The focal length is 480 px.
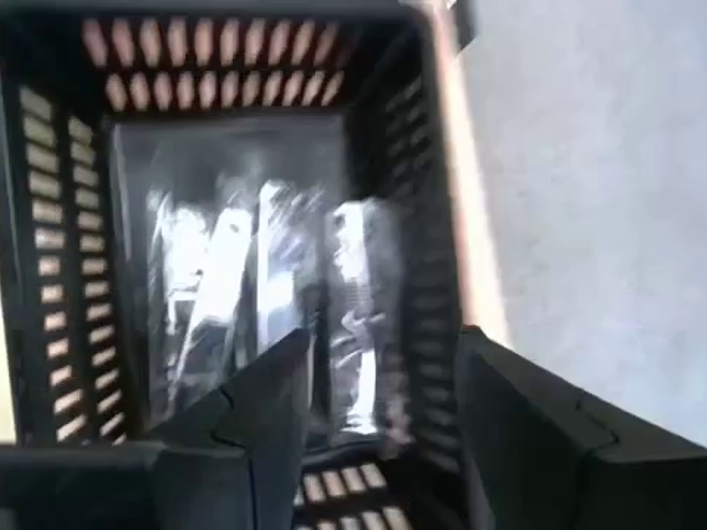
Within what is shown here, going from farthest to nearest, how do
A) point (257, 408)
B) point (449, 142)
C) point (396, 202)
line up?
point (396, 202) > point (449, 142) > point (257, 408)

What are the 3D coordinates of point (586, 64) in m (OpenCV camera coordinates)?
(0.589, -0.508, 1.221)

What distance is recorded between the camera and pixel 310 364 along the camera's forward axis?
10.1cm

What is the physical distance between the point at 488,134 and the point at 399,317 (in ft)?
3.53

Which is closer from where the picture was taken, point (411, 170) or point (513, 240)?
point (411, 170)

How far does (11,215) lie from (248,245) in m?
0.07

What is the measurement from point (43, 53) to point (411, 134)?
0.10 metres

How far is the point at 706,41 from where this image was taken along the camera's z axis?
4.333ft

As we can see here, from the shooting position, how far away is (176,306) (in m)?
0.15

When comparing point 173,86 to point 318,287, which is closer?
point 173,86

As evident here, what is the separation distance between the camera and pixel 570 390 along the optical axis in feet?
0.25

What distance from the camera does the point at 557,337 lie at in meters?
1.18

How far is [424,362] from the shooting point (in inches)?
5.89

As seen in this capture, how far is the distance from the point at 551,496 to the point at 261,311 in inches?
4.40

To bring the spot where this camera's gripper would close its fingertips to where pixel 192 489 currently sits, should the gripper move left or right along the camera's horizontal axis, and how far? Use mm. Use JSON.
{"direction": "left", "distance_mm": 21}

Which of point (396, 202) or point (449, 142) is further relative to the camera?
point (396, 202)

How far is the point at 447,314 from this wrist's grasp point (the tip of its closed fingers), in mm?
35

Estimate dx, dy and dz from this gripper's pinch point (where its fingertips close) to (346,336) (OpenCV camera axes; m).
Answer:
(-0.009, 0.006, 0.055)

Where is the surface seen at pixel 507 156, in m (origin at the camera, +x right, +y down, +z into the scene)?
(0.366, -0.258, 1.153)

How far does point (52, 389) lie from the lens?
112 mm

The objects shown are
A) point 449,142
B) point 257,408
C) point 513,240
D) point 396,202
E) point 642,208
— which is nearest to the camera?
point 257,408

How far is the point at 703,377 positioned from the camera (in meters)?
1.29

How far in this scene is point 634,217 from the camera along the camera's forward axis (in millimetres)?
1244

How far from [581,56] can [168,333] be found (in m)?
1.35

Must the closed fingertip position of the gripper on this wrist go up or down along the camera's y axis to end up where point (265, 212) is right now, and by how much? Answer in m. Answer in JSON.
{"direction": "up", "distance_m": 0.037}

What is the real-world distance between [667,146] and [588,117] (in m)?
0.25

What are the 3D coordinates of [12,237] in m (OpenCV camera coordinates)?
(-0.076, -0.006, 0.104)
